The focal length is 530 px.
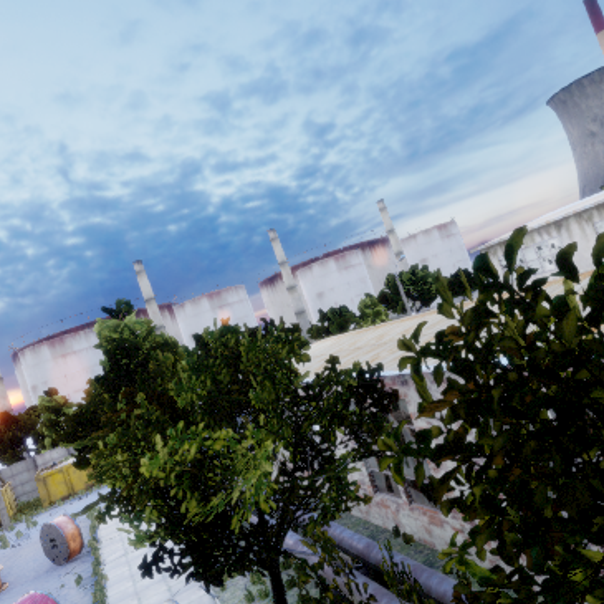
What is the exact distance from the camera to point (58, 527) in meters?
24.9

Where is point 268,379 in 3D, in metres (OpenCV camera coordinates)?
(-0.53, 1.25, 8.43)

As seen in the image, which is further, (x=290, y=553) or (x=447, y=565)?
(x=290, y=553)

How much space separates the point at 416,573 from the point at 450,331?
10.8 meters

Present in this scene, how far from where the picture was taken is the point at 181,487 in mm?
7967

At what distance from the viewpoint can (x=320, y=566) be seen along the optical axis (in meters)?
3.93

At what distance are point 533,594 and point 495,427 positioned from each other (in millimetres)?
649

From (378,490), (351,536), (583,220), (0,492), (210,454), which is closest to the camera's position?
(210,454)

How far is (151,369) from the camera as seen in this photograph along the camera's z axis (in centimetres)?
2162

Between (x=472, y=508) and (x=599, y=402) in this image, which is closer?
(x=599, y=402)

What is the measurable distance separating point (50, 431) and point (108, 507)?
46098 mm

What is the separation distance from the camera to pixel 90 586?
20733 millimetres

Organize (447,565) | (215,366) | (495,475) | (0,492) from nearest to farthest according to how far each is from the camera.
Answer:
(495,475) < (447,565) < (215,366) < (0,492)

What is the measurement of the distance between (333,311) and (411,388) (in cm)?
5211

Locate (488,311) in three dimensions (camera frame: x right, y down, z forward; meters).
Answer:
(0.76, 0.04, 2.17)

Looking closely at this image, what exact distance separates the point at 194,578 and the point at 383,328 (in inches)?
599

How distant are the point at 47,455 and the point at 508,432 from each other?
54.5 metres

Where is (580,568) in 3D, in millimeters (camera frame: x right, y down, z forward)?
(1015, 976, 1974)

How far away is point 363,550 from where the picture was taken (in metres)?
13.3

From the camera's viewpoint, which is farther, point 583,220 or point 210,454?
point 583,220

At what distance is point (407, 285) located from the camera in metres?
70.7

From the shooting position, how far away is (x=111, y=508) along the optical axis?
10.4 metres

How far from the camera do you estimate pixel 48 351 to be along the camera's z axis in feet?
254
